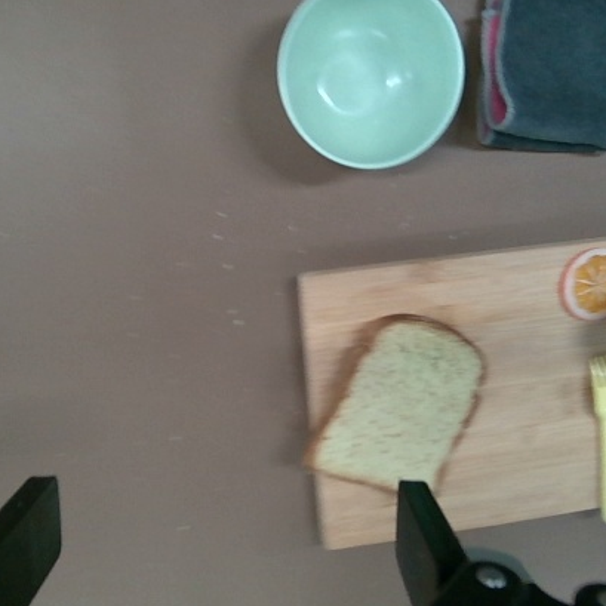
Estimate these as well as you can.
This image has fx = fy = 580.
| the orange slice near (596, 279) vertical offset from gripper line, end-effector frame | Up by 31 mm |
| fingertip plane to the orange slice near (596, 279) | 288 mm |
| fingers to the rectangular wooden cutting board near (523, 461) forward along the approach axis | 304 mm |
| L/R of the rectangular wooden cutting board near (523, 461) w.r.t. gripper | Right |
| end effector lateral offset to the orange slice near (596, 279) | Right by 269 mm |
